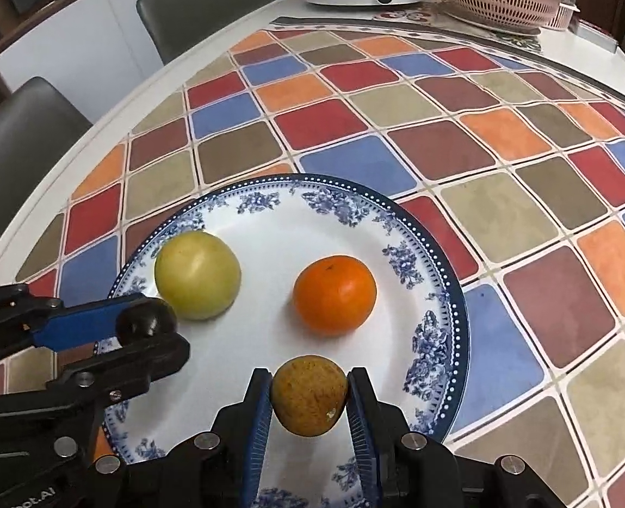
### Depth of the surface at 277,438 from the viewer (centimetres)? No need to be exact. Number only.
15

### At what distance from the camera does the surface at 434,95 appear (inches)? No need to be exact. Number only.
12

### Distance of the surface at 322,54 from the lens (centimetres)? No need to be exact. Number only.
38

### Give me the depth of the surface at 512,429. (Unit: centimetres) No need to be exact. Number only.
13

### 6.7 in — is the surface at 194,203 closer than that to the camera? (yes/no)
No

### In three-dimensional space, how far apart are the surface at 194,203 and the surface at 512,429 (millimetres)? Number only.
246

